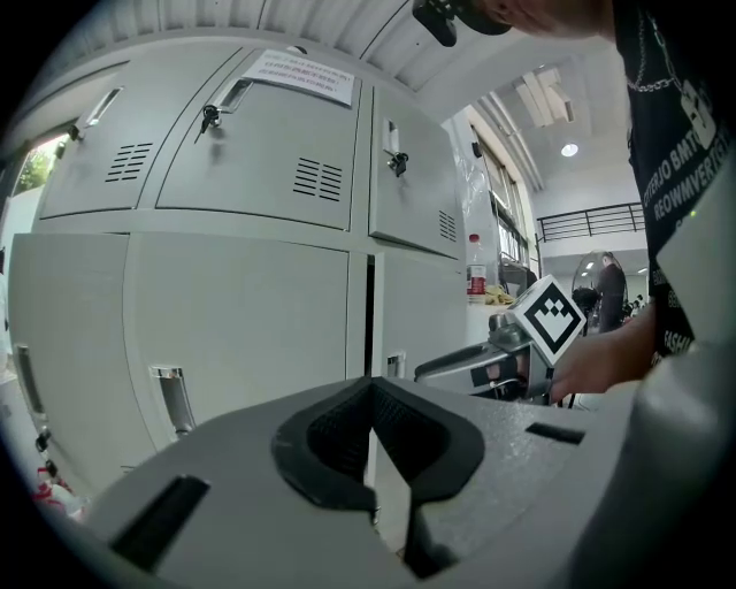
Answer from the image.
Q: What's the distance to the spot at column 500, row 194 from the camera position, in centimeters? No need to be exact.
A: 284 cm
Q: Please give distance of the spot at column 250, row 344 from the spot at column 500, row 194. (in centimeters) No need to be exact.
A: 446 cm
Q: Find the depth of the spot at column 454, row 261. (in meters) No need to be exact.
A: 0.38 m
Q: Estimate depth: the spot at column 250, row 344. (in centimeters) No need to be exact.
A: 17 cm
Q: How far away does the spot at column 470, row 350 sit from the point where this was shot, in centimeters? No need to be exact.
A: 20 cm
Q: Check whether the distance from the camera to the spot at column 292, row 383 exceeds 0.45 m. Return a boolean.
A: False
